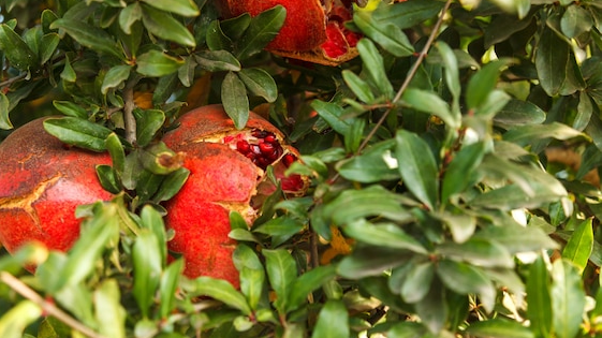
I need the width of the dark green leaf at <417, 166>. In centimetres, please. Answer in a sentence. Edge to edge, the dark green leaf at <417, 166> spans 1.9 cm.
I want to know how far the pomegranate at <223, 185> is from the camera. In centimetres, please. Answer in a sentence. The depth of the pomegranate at <223, 185> is 72.2 cm.
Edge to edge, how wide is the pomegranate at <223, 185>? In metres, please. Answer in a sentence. A gripper closing on the pomegranate at <223, 185> needs an opening of about 0.093 m.
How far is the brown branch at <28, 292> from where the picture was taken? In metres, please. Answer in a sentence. The distance between the lens and the brown branch at <28, 292> is 0.544 m.
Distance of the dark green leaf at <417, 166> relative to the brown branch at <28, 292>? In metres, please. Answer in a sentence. Between the brown branch at <28, 292> and the dark green leaf at <417, 166>, the distance is 0.213 m.
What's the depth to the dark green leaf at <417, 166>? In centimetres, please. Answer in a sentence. The dark green leaf at <417, 166> lies at roughly 61.6 cm from the camera.
